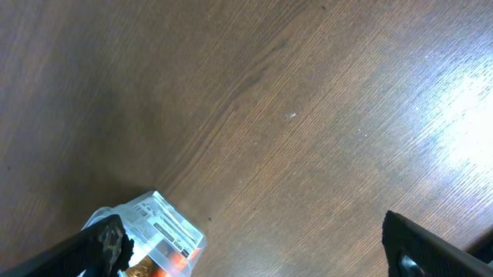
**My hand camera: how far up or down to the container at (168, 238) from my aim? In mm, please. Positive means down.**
163

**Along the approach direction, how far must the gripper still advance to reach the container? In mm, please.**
148

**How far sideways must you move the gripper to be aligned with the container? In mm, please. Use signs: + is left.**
92

